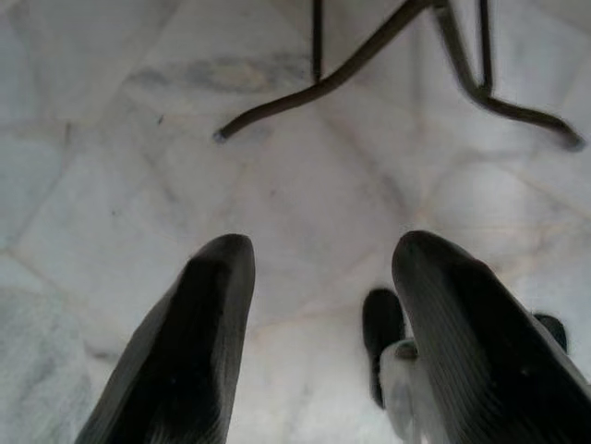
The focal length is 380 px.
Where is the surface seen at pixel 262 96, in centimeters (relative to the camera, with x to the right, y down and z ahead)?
(-7.3, -24.9, 74.9)

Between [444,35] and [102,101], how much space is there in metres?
0.735

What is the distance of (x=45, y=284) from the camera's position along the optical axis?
0.728 meters

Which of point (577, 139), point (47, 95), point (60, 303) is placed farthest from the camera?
point (47, 95)

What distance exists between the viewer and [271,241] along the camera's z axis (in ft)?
2.265

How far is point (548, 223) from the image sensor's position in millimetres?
653

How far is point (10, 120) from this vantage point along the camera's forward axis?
2.779ft

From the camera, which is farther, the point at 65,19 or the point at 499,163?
the point at 65,19

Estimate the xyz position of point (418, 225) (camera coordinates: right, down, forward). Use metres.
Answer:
(0.214, 0.006, 0.674)

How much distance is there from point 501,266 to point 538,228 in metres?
0.094

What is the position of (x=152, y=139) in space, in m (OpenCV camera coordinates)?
(-0.300, -0.168, 0.764)

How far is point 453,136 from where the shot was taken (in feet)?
2.257

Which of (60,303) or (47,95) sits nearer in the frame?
(60,303)

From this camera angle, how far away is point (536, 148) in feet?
2.206

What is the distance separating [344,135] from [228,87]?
0.266 meters

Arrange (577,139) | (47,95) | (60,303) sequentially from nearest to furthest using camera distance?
1. (577,139)
2. (60,303)
3. (47,95)

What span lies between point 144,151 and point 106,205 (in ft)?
0.434

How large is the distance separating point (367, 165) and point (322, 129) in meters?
0.108

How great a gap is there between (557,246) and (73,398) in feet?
2.998

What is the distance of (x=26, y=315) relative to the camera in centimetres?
72.2

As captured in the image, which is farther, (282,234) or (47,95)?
(47,95)

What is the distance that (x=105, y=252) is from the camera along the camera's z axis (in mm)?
724

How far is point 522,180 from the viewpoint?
0.667 m
